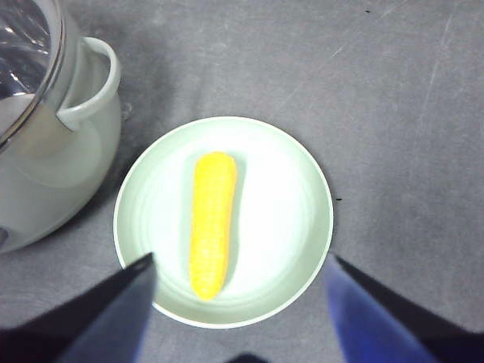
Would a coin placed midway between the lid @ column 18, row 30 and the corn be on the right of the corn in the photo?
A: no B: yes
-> A
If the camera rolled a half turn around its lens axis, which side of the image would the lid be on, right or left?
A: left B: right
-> B
